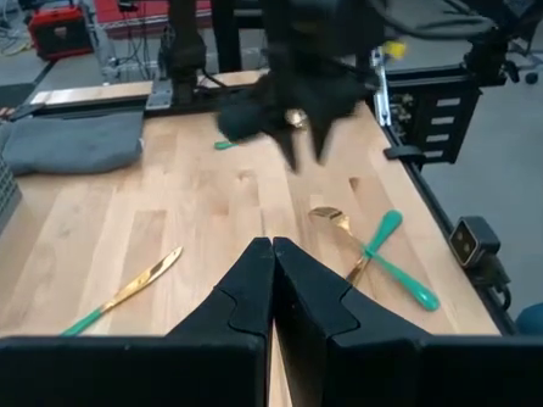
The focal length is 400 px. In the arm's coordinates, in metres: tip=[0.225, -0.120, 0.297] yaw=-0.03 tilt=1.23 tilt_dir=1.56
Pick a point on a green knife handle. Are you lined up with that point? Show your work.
Green knife handle: at (95, 316)
Spot straight below the gripper: below the picture
Gap right in the picture ≈ -0.191 m
Gap up in the picture ≈ 0.192 m
Picture right, in the arm's axes = (cos(yaw), sin(yaw)) = (cos(-0.03), sin(-0.03)) = (1.000, -0.030)
Picture up, in the arm's axes = (-sin(yaw), cos(yaw)) = (0.030, 1.000)
Move = gap right × picture right + gap up × picture up = -0.191 × (1.000, -0.030) + 0.192 × (0.030, 1.000) = (-0.185, 0.198) m
New position = tip + move = (0.225, -0.120) + (-0.185, 0.198) = (0.040, 0.078) m
Distance to move = √((-0.185)² + 0.198²) = 0.271 m
Lined up (within 0.02 m)? 0.271 ≥ 0.02, so no
